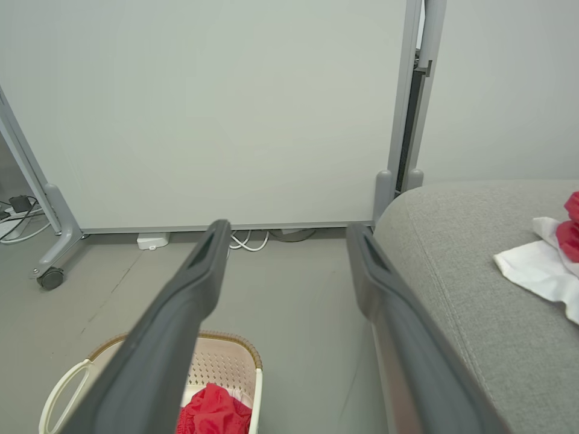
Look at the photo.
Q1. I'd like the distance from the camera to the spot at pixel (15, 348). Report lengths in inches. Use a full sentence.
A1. From the lens, the spot at pixel (15, 348) is about 25.9 in away.

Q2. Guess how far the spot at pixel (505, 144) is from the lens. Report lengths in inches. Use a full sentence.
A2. In camera coordinates, the spot at pixel (505, 144) has a depth of 28.0 in.

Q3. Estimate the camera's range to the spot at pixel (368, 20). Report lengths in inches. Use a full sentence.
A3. The distance between the lens and the spot at pixel (368, 20) is 22.9 in.

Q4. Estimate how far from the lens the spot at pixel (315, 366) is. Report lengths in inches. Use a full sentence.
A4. In this image, the depth of the spot at pixel (315, 366) is roughly 23.2 in.

